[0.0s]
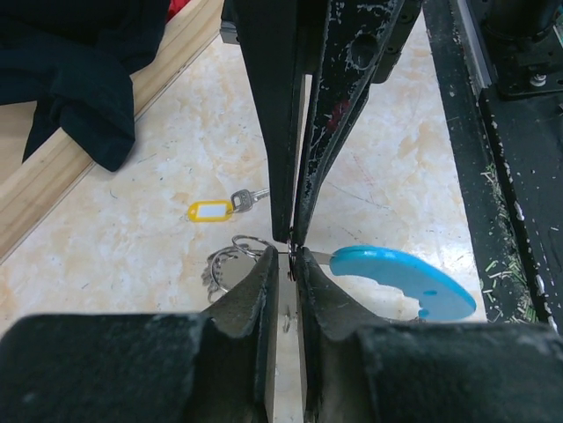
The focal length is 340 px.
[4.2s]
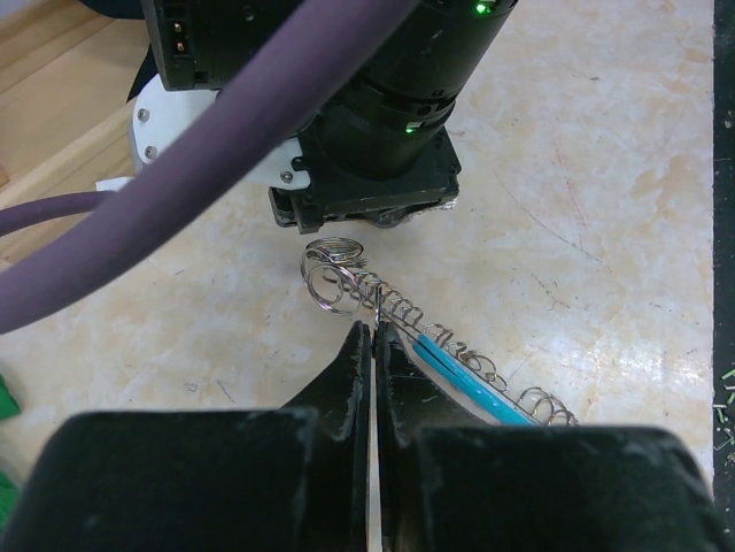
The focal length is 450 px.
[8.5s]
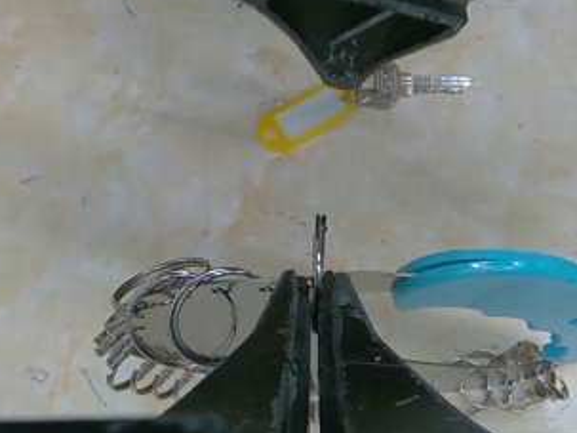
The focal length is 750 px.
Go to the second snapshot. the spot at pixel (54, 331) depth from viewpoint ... 33.5 cm
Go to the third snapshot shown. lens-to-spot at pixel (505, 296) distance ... 16.1 cm
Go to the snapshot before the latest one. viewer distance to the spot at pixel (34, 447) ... 29.8 cm
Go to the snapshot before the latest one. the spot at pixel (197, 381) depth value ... 30.1 cm
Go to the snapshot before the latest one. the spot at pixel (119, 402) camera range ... 30.4 cm
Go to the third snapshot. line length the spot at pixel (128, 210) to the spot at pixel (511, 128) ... 17.4 cm
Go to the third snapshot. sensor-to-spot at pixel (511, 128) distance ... 32.4 cm
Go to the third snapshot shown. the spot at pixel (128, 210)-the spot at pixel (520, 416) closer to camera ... The spot at pixel (520, 416)
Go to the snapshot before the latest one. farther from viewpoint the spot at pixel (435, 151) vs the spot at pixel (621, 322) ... The spot at pixel (621, 322)
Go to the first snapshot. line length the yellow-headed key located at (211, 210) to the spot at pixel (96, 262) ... 12.8 cm
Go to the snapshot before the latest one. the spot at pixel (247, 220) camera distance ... 35.2 cm
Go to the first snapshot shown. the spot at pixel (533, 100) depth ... 33.6 cm
